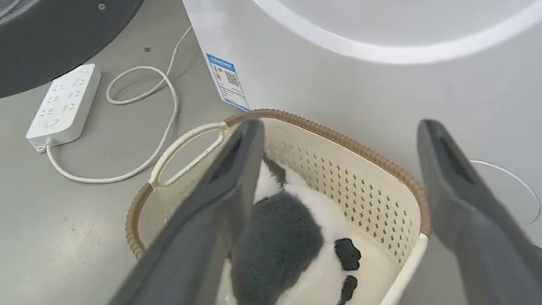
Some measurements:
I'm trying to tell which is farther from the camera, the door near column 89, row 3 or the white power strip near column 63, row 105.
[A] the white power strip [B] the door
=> A
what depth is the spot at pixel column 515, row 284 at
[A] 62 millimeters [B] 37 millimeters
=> A
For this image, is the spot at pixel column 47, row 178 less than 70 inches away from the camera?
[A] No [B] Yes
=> B
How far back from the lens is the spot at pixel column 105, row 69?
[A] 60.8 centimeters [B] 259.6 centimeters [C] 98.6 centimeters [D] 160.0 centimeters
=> C
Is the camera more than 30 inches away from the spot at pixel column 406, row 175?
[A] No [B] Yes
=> A
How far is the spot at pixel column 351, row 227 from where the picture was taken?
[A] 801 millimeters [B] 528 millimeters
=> B
